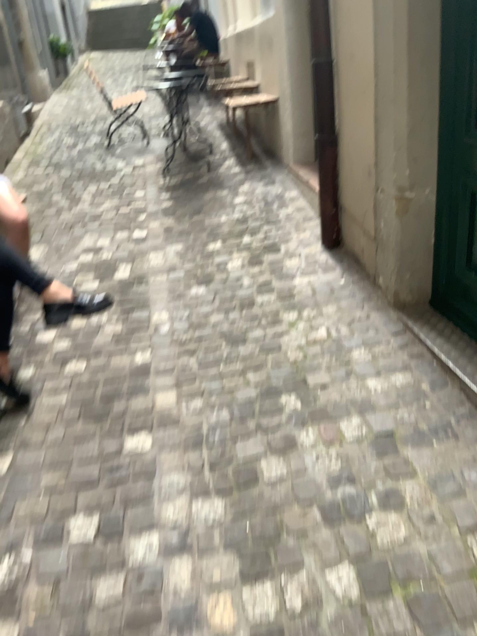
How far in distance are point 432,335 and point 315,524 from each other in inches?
41.6

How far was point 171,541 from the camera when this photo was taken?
61.7 inches

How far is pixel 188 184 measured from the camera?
14.5 feet

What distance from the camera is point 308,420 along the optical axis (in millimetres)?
1933

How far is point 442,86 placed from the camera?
2.06 metres

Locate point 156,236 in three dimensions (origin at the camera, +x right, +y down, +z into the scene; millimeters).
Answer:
(-539, -500, 3549)

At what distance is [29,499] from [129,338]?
37.3 inches

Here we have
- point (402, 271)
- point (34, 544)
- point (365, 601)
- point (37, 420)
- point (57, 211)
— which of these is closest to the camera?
point (365, 601)

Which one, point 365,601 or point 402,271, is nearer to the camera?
point 365,601

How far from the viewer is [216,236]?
3.43 m

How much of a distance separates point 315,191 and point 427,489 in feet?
7.96

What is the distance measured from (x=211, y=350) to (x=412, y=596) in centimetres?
129

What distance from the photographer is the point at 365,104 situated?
2398 mm

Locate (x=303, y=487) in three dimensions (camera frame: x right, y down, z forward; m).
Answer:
(0.21, 0.55, 1.68)

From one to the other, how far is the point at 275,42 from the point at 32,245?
96.7 inches

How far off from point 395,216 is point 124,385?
1372mm

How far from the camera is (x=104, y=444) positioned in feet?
6.31

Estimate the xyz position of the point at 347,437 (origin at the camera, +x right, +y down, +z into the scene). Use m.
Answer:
(0.38, 0.44, 1.84)

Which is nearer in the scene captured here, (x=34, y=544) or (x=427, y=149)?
(x=34, y=544)

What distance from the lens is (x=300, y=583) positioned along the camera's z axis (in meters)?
1.41

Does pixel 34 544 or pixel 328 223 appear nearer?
pixel 34 544

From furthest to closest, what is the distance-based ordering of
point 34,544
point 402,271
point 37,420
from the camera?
point 402,271 → point 37,420 → point 34,544

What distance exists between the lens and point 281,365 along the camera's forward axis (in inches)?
87.4
